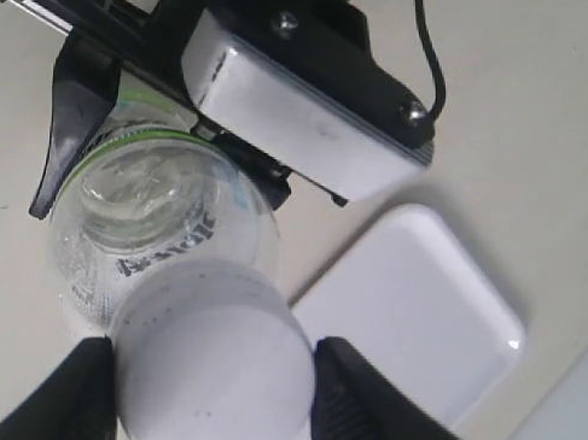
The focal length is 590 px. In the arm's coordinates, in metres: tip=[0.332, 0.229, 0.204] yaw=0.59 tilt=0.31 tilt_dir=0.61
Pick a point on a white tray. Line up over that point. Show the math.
White tray: pixel (407, 294)
Where the gripper would land: (83, 146)
Error right in the image ≈ 0.210 m
Error up in the image ≈ -0.112 m
Image right, in the arm's axes = (cos(yaw), sin(yaw)) = (cos(0.59), sin(0.59)) = (0.831, 0.556)
Image up, in the arm's axes = (-sin(yaw), cos(yaw)) = (-0.556, 0.831)
Move = error right × image right + error up × image up = 0.210 × (0.831, 0.556) + (-0.112) × (-0.556, 0.831) = (0.237, 0.024) m
Target = tip + move = (0.332, 0.229) + (0.237, 0.024) = (0.569, 0.253) m
Distance to move = √(0.237² + 0.024²) = 0.238 m
Lined up already (within 0.02 m)? 0.238 ≥ 0.02, so no
